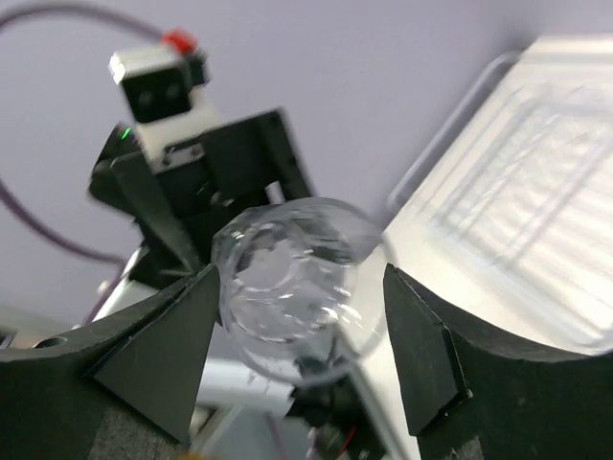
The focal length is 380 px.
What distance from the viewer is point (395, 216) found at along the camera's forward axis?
847mm

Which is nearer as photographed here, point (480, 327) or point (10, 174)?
point (480, 327)

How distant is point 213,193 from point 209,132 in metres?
0.04

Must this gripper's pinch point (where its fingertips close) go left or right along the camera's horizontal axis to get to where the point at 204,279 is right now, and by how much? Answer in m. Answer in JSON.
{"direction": "left", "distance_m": 0.032}

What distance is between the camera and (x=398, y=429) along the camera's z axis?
1.878ft

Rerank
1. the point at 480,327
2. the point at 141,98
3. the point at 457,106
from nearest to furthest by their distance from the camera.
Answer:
the point at 480,327
the point at 141,98
the point at 457,106

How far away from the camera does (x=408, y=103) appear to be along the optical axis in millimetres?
766

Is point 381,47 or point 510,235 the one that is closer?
point 510,235

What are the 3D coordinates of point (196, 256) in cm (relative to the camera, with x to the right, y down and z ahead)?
(-6.7, 1.6, 21.6)

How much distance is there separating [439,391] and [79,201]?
746 millimetres

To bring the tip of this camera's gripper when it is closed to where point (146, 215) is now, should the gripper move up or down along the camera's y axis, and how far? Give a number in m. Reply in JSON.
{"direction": "up", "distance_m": 0.026}

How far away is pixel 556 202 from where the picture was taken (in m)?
0.55

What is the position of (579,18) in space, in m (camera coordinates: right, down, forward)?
(0.436, -0.343, 0.611)

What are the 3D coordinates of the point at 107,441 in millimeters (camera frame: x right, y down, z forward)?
(-41, 42, 73)

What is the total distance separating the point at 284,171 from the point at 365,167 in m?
0.56

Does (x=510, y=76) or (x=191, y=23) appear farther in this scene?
(x=510, y=76)

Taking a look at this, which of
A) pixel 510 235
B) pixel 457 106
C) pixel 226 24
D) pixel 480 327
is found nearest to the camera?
pixel 480 327

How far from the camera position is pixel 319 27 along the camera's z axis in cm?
66.3

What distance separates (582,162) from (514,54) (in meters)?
0.35

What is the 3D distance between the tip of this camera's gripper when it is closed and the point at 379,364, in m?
0.57

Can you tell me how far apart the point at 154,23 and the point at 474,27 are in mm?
596

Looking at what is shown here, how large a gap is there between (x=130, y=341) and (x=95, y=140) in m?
0.68

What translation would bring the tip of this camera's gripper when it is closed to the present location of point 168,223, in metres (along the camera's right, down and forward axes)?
(-0.082, -0.021, 0.076)

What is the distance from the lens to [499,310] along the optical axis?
540mm

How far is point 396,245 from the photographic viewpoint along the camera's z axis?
783mm

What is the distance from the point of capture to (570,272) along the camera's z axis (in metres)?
0.49

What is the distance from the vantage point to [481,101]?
79.5 cm
